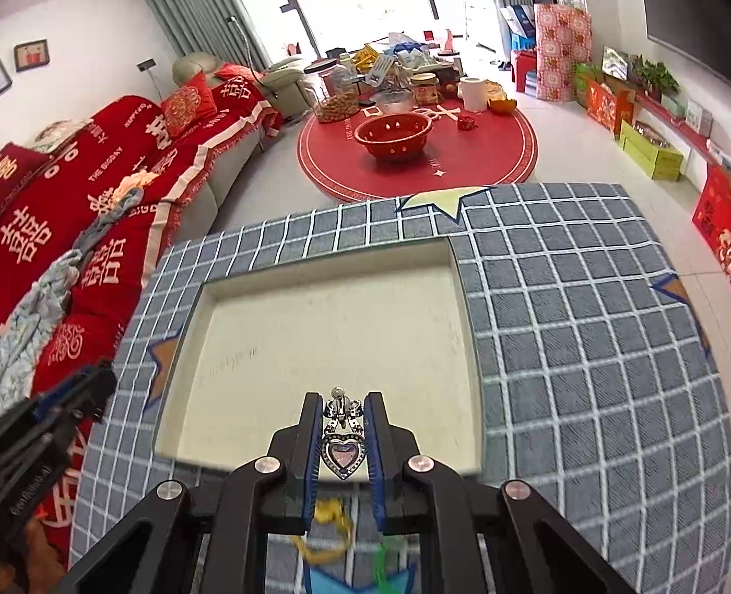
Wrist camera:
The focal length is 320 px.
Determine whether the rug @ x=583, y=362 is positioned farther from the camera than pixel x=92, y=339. No.
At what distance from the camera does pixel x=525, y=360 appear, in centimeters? Approximately 24.1cm.
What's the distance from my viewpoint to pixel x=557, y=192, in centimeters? Approximately 34.9cm.
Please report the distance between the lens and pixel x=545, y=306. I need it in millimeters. Approximately 265mm.
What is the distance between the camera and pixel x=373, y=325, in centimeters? Approximately 29.6cm.
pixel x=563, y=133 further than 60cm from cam Yes.
